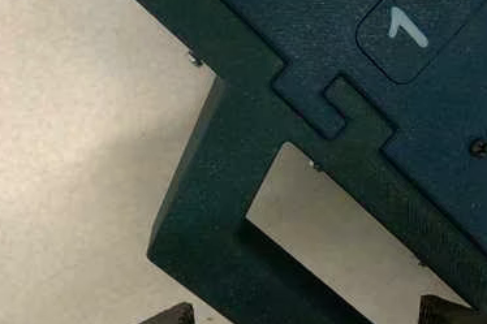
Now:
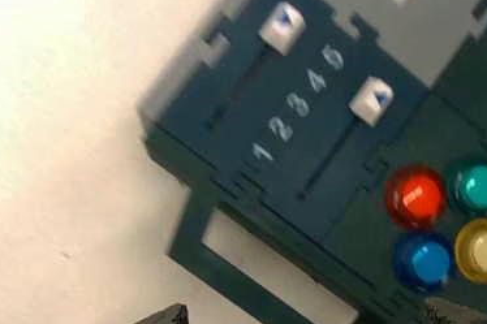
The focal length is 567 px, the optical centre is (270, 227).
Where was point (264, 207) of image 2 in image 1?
[389, 167]
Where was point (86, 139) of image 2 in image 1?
out of view
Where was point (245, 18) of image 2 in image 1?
out of view
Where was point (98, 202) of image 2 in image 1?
[34, 80]
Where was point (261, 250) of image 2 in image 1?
[332, 197]
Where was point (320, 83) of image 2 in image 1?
out of view
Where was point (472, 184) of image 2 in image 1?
out of view
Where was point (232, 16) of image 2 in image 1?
out of view
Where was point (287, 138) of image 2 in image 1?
out of view
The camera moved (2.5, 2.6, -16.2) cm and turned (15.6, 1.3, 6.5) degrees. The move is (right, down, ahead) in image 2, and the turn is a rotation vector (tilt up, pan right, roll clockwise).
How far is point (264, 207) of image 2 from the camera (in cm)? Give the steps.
Match in image 1: (389, 167)
Lens distortion: small
Corrected for the turn = (389, 167) rotated by (-15.6, -1.3, -6.5) degrees = (377, 310)
Disparity in x = 377 - 264 = 113 px
Pixels from centre = 377 - 270 = 107 px
Depth = (focal length * move right - pixels from centre * move ahead) / disparity = (567 * 2.5 - 107 * (-16.2)) / 113 = (1417.5 - (-1733.4)) / 113 = 3150.9 / 113 = 27.9 cm
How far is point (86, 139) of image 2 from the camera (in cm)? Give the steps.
Match in image 1: out of view, so can't triangulate
Depth by eye ≈ 33.3 cm
